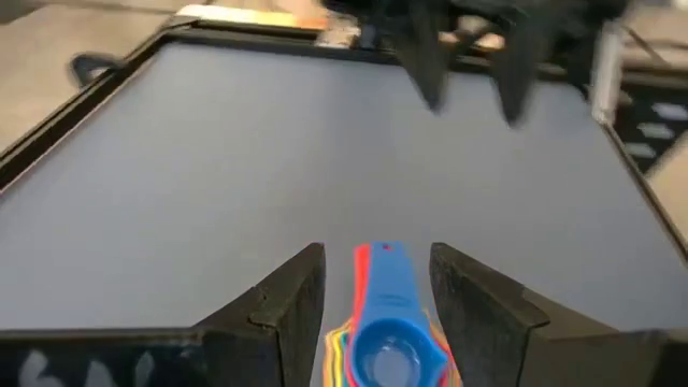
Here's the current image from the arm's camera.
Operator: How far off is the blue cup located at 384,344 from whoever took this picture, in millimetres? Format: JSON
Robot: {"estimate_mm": 225}
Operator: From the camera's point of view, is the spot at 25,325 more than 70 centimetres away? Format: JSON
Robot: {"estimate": false}
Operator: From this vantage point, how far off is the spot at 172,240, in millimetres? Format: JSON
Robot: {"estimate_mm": 339}
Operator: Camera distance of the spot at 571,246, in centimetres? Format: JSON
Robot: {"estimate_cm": 35.7}
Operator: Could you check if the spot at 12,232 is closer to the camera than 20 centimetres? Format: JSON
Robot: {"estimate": false}
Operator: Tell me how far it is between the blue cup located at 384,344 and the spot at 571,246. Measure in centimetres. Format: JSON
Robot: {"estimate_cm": 25.0}
